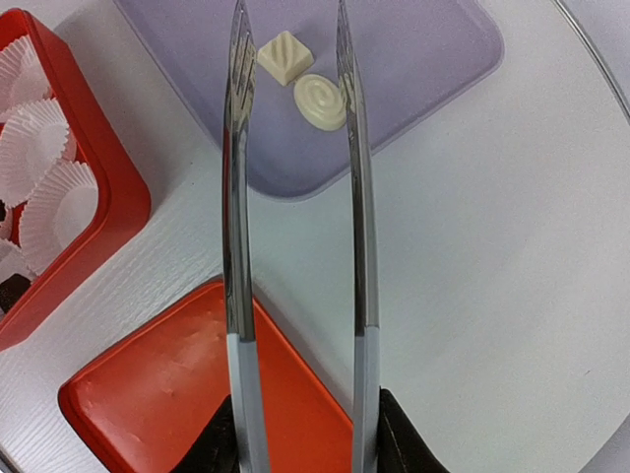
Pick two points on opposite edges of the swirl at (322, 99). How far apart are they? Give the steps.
True size ≈ 2.8 cm
Edge pixels: (304, 118), (336, 85)
Size in pixels = √((336 - 304)² + (118 - 85)²) = 46 px
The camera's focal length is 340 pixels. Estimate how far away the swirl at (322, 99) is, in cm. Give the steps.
Distance = focal length · true size / size in pixels = 340 · 2.8 / 46 = 20.7 cm
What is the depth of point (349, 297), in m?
0.207
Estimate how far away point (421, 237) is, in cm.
20.8
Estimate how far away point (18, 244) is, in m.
0.178
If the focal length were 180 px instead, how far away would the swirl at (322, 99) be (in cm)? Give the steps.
Distance = focal length · true size / size in pixels = 180 · 2.8 / 46 = 11.0 cm
